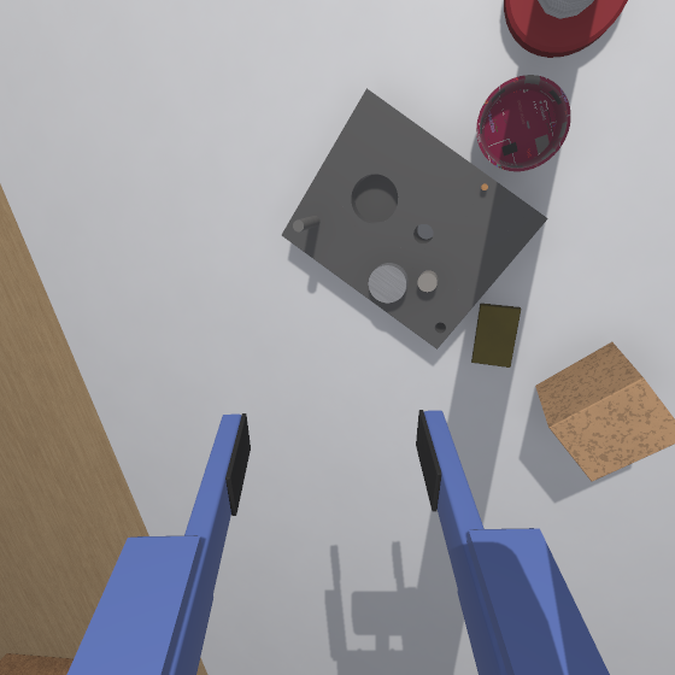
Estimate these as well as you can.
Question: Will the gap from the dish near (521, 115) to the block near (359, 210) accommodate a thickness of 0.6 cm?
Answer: Yep.

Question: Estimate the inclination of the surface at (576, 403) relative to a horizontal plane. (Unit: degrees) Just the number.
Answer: 90

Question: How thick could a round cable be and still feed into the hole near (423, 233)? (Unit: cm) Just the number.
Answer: 1.8

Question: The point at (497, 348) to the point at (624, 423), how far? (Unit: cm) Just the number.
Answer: 12.7

